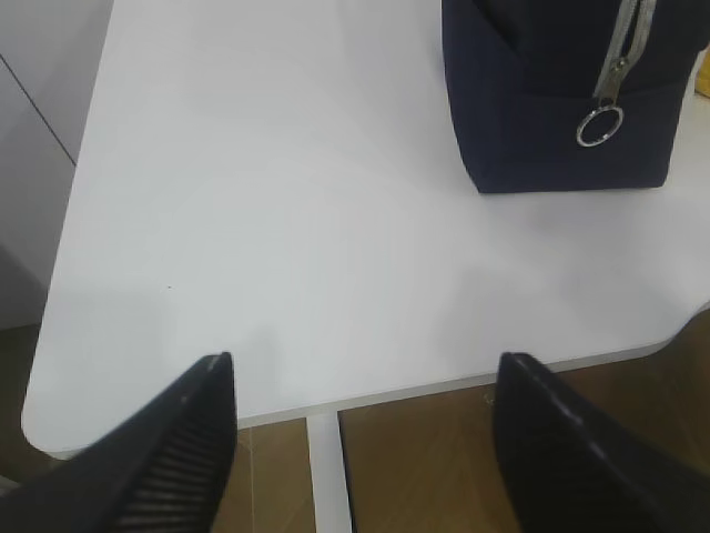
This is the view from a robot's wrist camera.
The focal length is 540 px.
quick one: in the image, would the white table leg at <330, 479> go down or up to get to the lunch bag at <566, 93>?
=> up
In relation to the lunch bag at <566, 93>, is the white table leg at <330, 479> right or left in the image?
=> left
